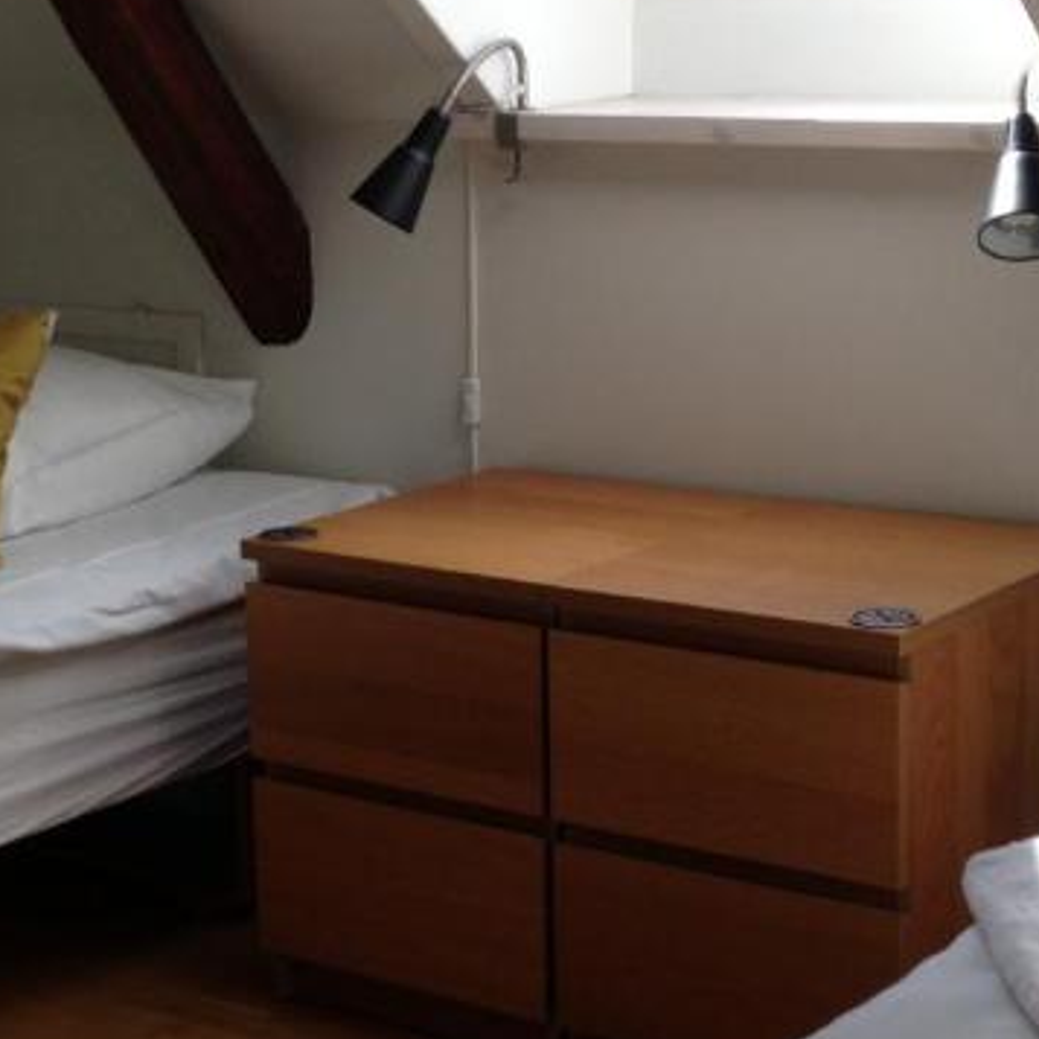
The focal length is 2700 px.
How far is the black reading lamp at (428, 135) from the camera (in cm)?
302.0
